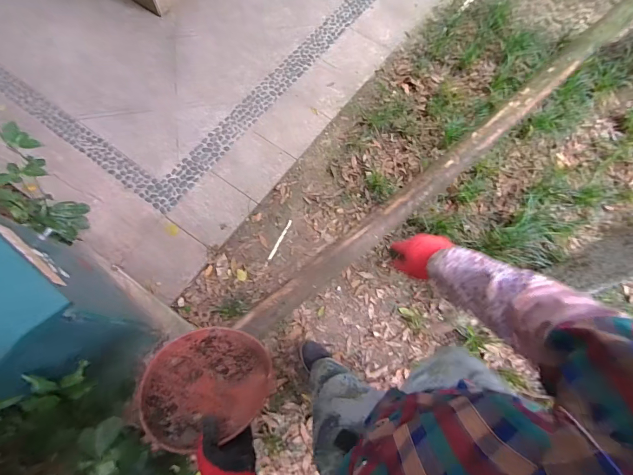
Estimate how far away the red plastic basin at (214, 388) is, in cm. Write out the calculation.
Edges: (138, 386), (272, 386)
Real size ≈ 26.3 cm
Size in the image = 272 − 138 = 134 px
Focal length ≈ 340 px
Distance from the camera = focal length × real size ÷ size in the image = 340 × 26.3 ÷ 134 = 66.7 cm
